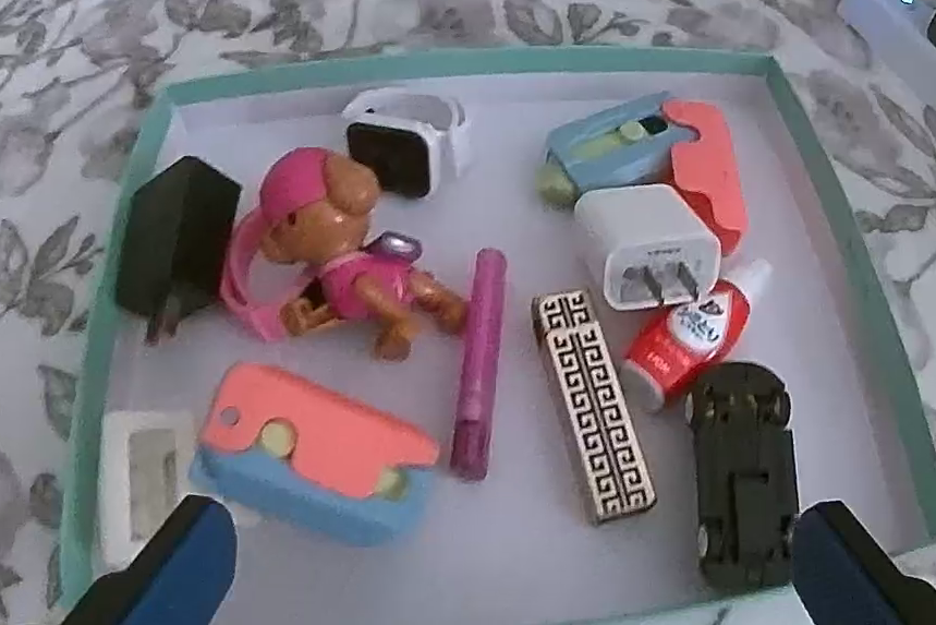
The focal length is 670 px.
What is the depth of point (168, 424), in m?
0.195
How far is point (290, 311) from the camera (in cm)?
20.7
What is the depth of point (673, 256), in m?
0.218
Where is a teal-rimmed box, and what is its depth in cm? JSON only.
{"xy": [886, 356], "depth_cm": 22.4}
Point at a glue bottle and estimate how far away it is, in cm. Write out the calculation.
Pixel: (680, 341)
Edge pixels: (680, 305), (723, 358)
Size in pixels = sqrt((723 - 680)**2 + (358 - 305)**2) = 68 px
Actual size ~ 2.4 cm
Depth = focal length * actual size / size in pixels = 670 * 2.4 / 68 = 23.6 cm
